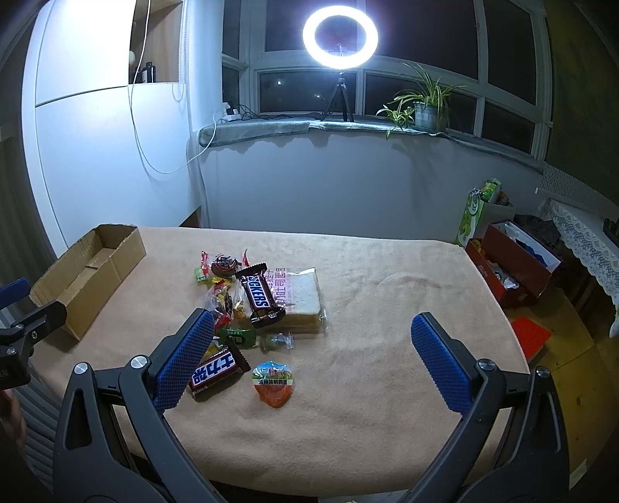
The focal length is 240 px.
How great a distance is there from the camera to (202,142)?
0.772 metres

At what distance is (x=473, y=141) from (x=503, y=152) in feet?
0.488

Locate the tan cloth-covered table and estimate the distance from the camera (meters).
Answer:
(367,406), 0.197 meters

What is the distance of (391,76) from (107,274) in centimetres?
166.7

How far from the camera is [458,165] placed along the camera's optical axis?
74.3 centimetres

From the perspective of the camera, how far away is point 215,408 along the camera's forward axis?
7.44 inches

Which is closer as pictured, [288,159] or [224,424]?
[224,424]

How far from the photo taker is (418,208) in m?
0.855

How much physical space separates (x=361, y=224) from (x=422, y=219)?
255mm

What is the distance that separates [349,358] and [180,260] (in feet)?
1.126

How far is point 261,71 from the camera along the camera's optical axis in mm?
1229

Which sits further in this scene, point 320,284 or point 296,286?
point 320,284

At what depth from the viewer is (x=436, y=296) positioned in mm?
328

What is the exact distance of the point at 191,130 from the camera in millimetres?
761

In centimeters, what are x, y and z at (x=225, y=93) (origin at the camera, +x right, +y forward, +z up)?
(-46.6, 105.8, 83.1)

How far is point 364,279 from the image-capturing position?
36.8 cm

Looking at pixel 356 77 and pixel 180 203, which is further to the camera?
pixel 356 77

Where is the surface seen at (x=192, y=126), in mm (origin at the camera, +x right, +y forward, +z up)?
(-455, 760, 457)
